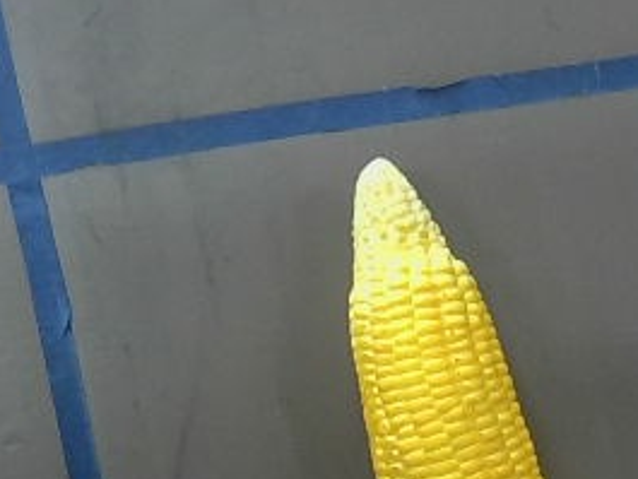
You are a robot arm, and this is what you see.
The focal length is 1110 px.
- Tell me the distance between the camera and the point at 374,8.
- ~0.341 meters
- Tell me the distance between the camera and the point at 172,39.
- ~0.343 meters
- Tell me the distance between the camera and the point at 518,268.
- ~0.343 meters
- Tell me the distance between the camera and the point at 552,58.
- ~0.340 meters
- Tell me the distance between the camera and the point at 487,424.
- ~0.302 meters
- Tell me the distance between the camera and the point at 256,111.
- ~0.343 meters
- What's the distance from my viewpoint to the point at 68,133?
- ~0.345 meters
- In the actual world, the point at 552,58 is how far from the point at 172,39?
- ~0.114 meters
